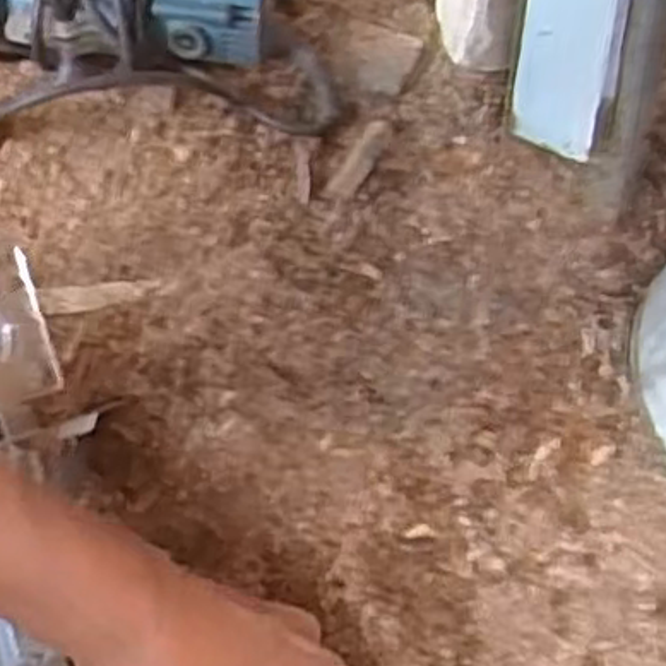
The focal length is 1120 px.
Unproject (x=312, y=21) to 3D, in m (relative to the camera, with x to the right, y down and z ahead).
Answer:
(-0.013, -0.193, 0.676)

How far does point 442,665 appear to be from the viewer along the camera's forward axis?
529 mm

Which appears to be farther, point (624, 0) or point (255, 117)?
point (255, 117)

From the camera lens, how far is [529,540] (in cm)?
54.3

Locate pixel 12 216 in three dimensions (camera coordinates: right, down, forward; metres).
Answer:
(-0.180, -0.066, 0.634)

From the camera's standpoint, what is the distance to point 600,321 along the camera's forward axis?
0.585 meters

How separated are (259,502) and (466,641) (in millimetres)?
117

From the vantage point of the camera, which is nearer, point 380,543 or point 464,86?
point 380,543

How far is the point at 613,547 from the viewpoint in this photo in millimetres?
542

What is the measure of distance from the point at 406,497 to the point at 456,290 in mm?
117

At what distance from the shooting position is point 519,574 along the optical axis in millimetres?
539

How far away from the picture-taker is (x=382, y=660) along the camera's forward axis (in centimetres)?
53.1

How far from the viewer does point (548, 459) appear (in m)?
0.557

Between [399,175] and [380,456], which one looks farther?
[399,175]

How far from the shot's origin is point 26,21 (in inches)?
25.02

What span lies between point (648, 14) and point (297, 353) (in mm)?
246

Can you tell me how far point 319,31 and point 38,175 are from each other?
189 millimetres

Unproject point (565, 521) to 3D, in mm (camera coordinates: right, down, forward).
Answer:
(112, 89, 546)

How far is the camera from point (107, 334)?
59.6cm

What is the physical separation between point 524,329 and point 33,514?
28.6 centimetres

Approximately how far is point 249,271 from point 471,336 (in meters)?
0.124
